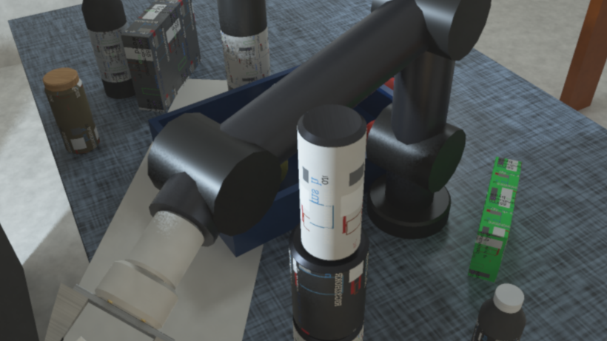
1. Quick one: the box near 162,49 nearer the lens than the can near 331,180? Return a boolean.
False
2. need distance the jar near 71,110 to the can near 331,180
Answer in inches.
~27.1 inches.
3. Camera-to-jar near 71,110 range (inches)?
~38.6 inches.
